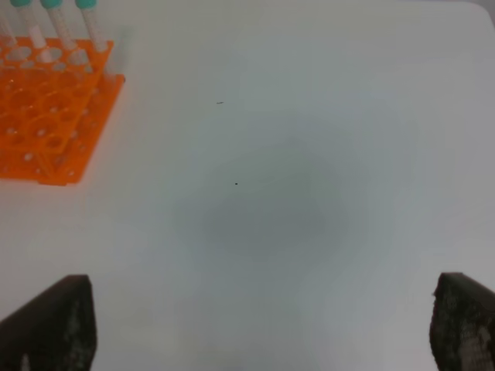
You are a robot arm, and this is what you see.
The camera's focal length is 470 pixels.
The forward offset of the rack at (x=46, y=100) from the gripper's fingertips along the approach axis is 35.0 cm.
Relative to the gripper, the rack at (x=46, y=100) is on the left.
